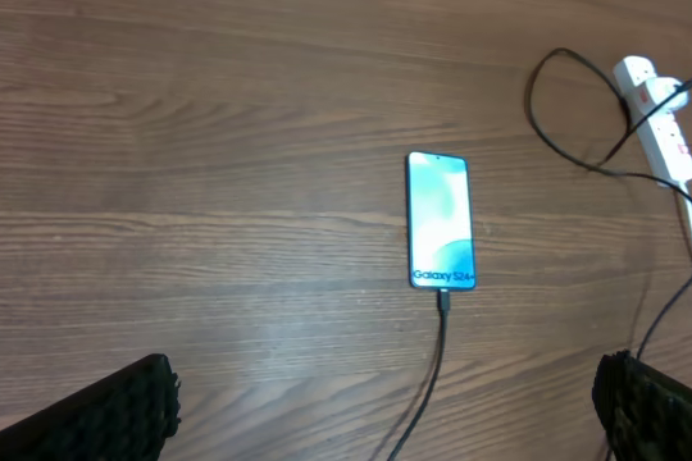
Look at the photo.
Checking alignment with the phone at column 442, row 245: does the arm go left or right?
right
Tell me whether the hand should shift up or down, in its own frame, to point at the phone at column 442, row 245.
down
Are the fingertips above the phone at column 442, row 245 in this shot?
no
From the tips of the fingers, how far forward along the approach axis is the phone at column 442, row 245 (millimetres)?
332 mm
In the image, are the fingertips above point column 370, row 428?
yes
